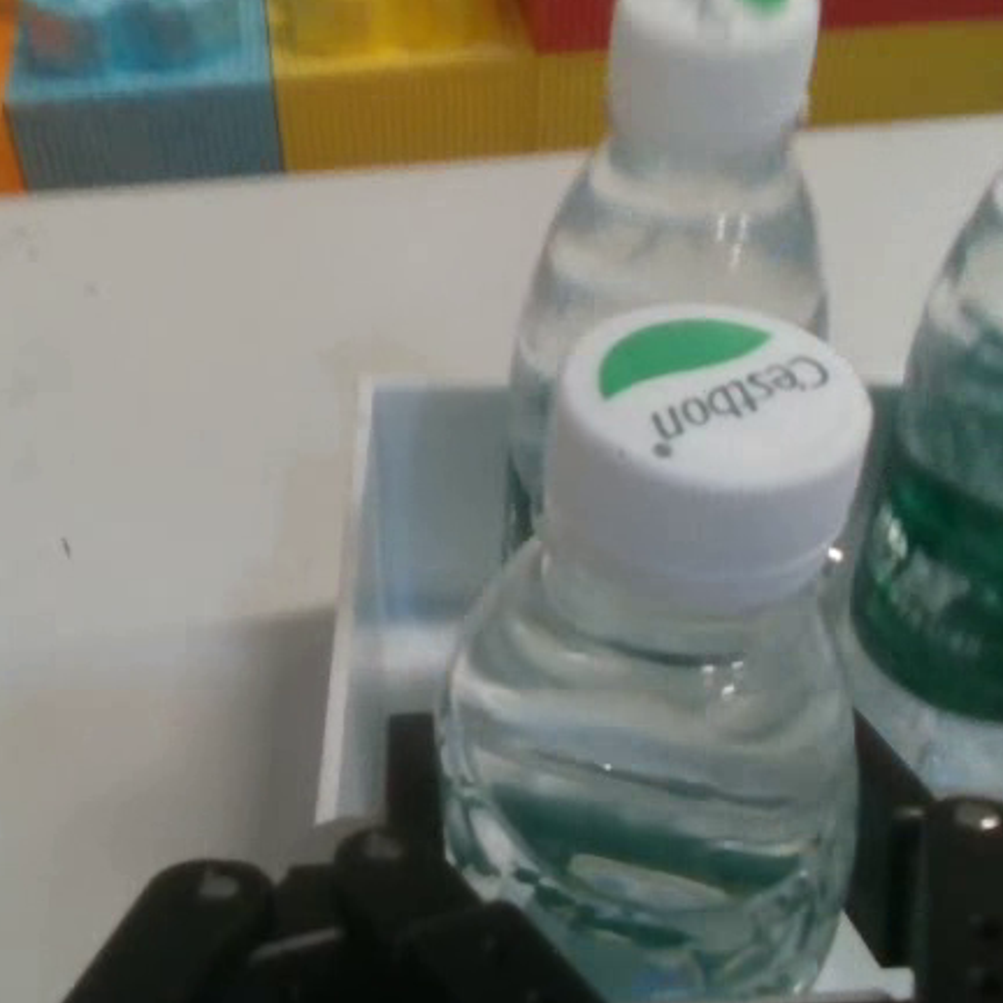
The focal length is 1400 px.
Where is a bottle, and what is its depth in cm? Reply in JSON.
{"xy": [688, 210], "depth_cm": 23.8}
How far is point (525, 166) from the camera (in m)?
0.548
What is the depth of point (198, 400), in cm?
45.9
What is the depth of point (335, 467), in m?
0.435
